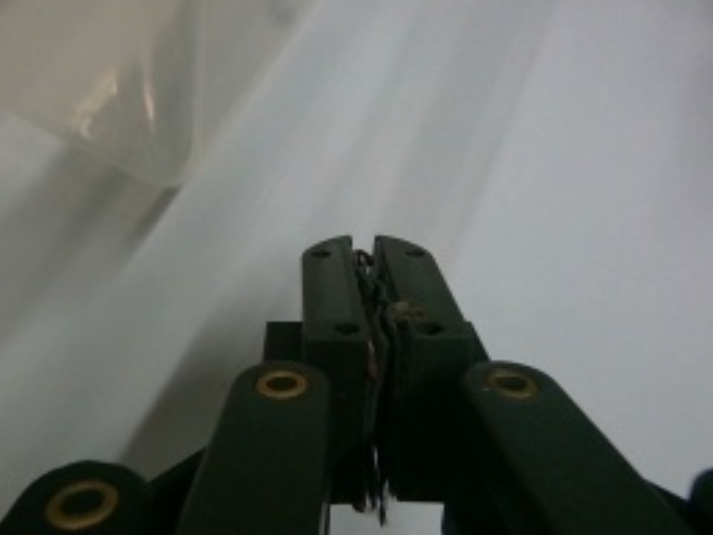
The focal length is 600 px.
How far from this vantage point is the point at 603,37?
0.200 metres

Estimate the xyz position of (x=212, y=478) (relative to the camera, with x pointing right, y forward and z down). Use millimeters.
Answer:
(-14, 57, 20)

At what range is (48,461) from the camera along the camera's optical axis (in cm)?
10.7

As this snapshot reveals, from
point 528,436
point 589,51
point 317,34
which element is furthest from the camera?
point 589,51

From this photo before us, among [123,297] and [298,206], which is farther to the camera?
[298,206]

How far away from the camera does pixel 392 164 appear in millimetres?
157

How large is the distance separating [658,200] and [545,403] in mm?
123

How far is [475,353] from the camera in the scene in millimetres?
84

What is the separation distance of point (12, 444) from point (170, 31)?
0.367 ft

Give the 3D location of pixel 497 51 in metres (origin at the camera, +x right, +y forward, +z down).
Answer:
(0.042, 0.186, -0.065)

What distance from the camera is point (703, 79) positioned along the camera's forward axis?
202 mm

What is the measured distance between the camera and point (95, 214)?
0.131m

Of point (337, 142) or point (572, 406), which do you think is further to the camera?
point (337, 142)

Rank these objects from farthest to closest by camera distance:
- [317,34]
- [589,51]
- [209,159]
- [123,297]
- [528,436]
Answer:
[589,51], [317,34], [209,159], [123,297], [528,436]

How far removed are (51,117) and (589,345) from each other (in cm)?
14.0

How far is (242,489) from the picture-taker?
0.183 ft

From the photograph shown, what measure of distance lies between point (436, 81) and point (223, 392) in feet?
0.351

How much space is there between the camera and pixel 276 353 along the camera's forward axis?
87mm

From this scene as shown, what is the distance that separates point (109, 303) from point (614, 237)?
0.127 metres

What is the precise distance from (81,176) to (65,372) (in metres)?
0.047

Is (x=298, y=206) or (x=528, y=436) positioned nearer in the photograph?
(x=528, y=436)

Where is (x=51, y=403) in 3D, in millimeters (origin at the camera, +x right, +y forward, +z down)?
(-59, 112, 26)

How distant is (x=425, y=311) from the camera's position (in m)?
0.086
